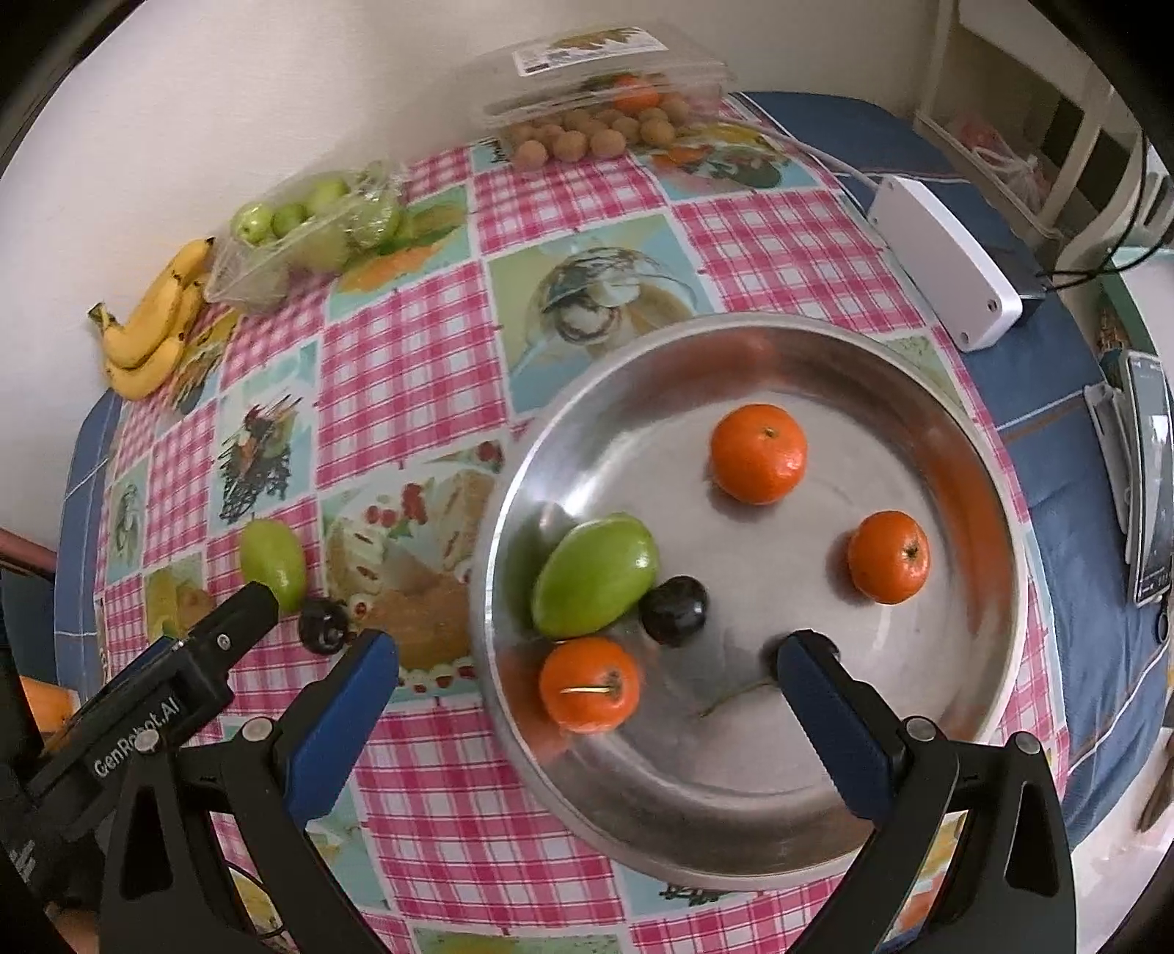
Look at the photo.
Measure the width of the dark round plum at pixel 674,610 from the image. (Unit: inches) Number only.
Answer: 1.0
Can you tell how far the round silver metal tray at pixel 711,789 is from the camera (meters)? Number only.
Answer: 0.153
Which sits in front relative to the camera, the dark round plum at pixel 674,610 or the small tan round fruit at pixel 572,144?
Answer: dark round plum
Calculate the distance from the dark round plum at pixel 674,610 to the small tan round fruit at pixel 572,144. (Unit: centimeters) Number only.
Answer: 32.3
